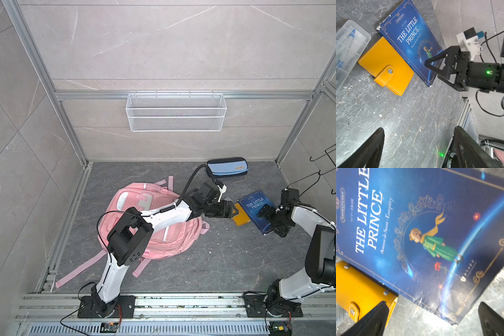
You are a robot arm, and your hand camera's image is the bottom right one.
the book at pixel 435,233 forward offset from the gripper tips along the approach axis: 3.1cm
